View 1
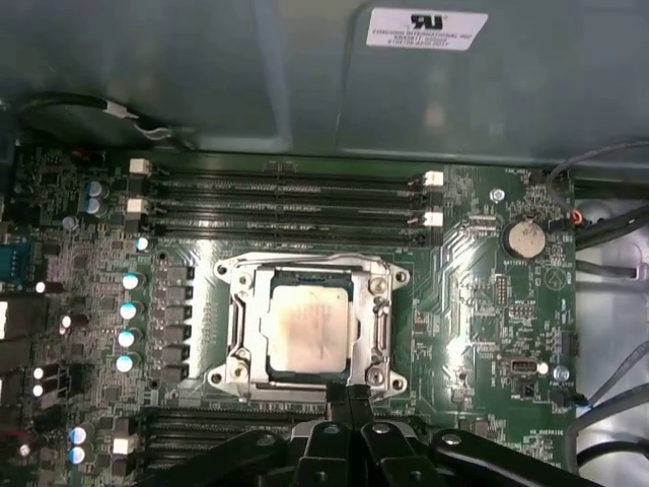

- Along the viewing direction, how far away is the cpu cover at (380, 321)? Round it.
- ~0.21 meters
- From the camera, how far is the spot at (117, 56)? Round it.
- ~0.13 meters
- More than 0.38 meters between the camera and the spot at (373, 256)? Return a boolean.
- False
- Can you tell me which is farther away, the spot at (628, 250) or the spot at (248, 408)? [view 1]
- The spot at (628, 250)
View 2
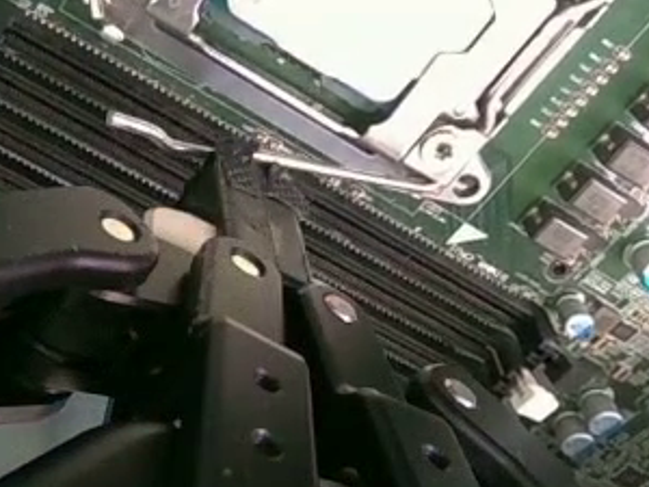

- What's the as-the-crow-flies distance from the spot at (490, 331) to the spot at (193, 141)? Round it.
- ~0.08 meters
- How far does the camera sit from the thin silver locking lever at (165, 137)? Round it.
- ~0.17 meters
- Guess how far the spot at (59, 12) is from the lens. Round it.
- ~0.16 meters
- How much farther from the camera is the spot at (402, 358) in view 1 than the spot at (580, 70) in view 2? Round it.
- 0.03 meters
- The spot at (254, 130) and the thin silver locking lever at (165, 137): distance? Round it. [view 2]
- ~0.02 meters
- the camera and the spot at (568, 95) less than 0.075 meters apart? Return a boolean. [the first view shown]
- False
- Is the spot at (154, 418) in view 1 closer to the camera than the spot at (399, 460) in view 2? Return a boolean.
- False
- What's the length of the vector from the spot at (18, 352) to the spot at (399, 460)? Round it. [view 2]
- ~0.05 meters
